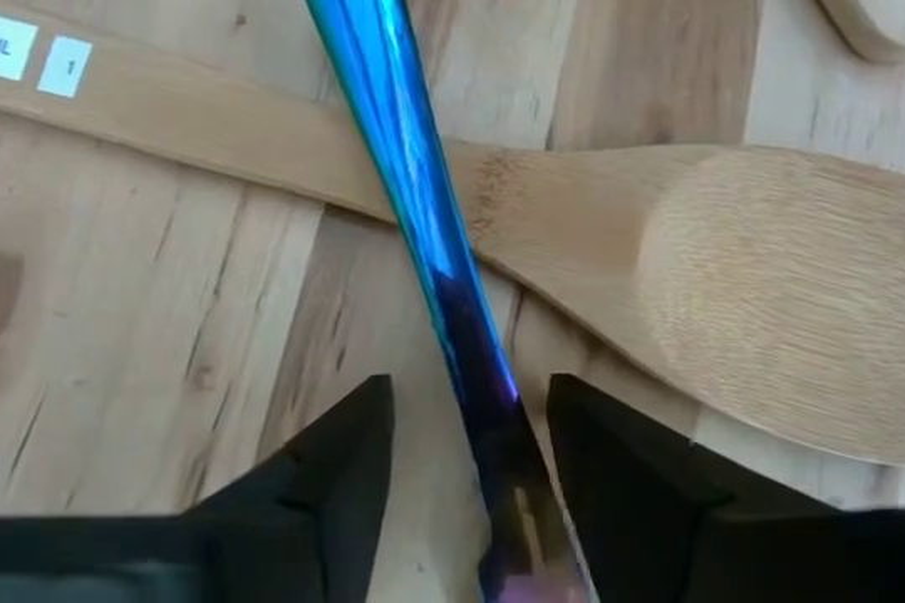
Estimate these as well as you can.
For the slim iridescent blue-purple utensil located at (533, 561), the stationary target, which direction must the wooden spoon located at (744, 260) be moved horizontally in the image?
Left.
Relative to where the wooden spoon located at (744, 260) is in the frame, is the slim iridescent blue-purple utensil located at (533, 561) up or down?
Down.
